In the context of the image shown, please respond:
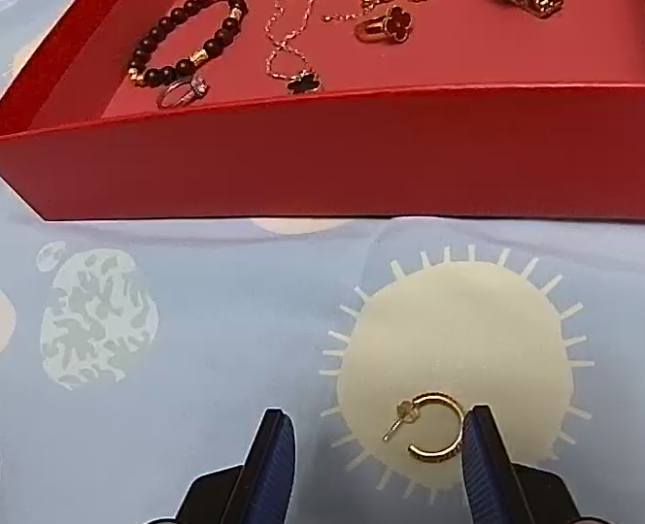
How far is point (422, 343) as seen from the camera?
0.15 m

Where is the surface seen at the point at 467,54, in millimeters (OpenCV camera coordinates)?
(53, -78, 211)

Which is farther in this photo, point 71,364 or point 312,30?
point 312,30

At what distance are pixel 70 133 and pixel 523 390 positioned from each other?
152 millimetres

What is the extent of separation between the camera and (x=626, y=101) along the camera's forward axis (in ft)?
0.38

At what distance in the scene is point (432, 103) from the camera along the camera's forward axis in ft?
0.44

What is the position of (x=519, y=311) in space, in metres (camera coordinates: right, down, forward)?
(0.051, 0.013, 0.149)

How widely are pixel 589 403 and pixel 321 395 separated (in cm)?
6.9

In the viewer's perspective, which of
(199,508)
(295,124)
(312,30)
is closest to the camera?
(199,508)

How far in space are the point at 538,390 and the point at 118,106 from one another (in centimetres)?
21.7

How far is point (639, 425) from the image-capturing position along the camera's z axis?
12.6 cm

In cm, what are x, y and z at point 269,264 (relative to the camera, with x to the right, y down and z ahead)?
(-1.6, 0.1, 18.0)

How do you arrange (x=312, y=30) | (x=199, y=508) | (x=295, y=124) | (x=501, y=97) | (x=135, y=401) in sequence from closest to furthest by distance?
(x=199, y=508), (x=501, y=97), (x=295, y=124), (x=135, y=401), (x=312, y=30)

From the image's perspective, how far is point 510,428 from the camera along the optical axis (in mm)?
136

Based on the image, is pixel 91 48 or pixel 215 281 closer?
pixel 215 281

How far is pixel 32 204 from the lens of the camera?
219 millimetres

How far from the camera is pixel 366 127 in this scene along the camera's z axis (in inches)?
5.76

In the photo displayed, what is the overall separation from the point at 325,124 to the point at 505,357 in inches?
2.93

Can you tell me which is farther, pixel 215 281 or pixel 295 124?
pixel 215 281

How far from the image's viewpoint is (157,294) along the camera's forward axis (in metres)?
0.19

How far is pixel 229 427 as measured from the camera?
0.522 ft

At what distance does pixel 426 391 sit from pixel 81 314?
0.12 meters
